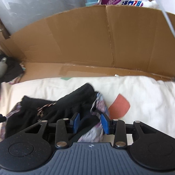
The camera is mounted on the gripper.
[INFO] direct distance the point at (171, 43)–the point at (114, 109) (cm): 23.4
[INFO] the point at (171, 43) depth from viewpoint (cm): 16.6
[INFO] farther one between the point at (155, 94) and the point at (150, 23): point at (155, 94)
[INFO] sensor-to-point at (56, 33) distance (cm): 30.2
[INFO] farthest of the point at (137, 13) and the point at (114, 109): point at (114, 109)
